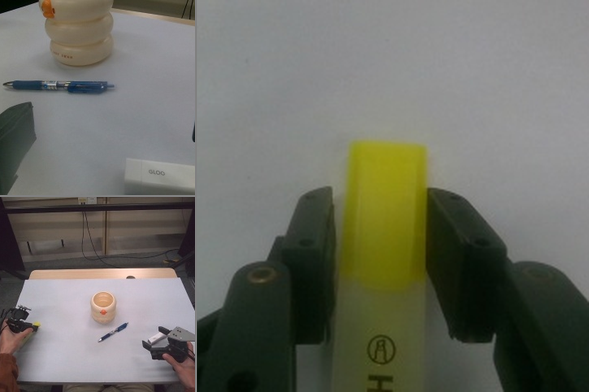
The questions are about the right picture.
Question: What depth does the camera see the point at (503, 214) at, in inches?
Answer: 4.7 in.

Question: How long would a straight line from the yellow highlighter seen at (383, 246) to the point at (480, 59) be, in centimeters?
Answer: 7.9 cm.

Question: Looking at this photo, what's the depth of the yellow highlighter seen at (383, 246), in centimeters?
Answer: 9.1 cm.

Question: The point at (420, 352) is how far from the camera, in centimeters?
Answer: 8.7 cm.

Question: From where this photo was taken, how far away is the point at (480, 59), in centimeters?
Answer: 12.9 cm.

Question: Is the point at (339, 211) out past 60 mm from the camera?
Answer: Yes.

